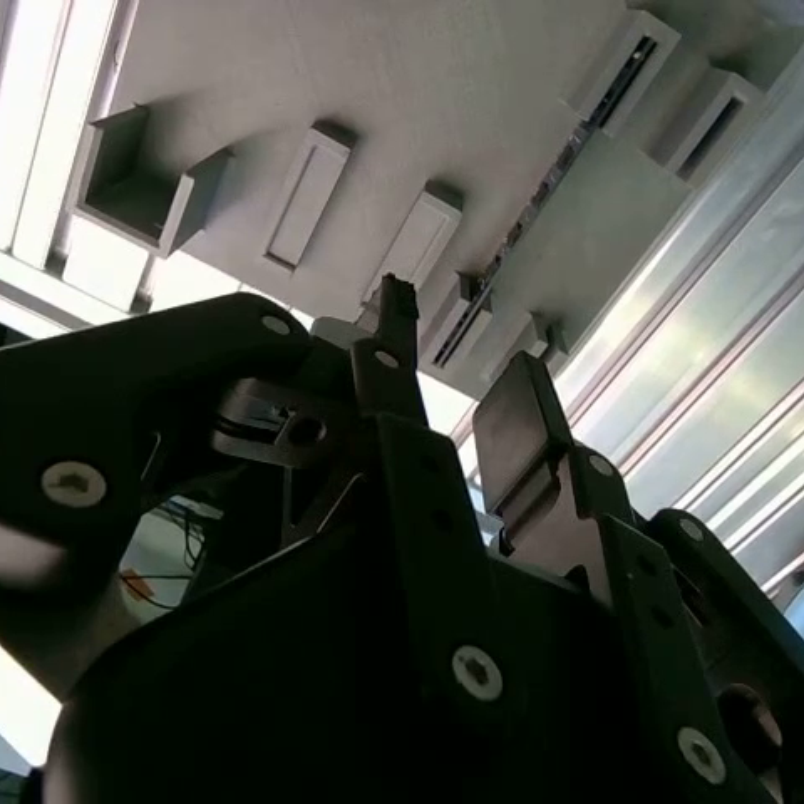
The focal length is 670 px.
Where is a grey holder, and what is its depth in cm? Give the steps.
Pixel: (158, 210)
Edges: (82, 146), (209, 211)
Span in the image = √((209 − 82)² + (211 − 146)²) = 143 px
Actual span ≈ 4.9 cm
Depth = focal length × actual span / span in the image = 670 × 4.9 / 143 = 23.0 cm
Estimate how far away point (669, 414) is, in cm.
30.9
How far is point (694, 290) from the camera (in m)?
0.277
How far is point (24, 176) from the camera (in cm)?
27.2
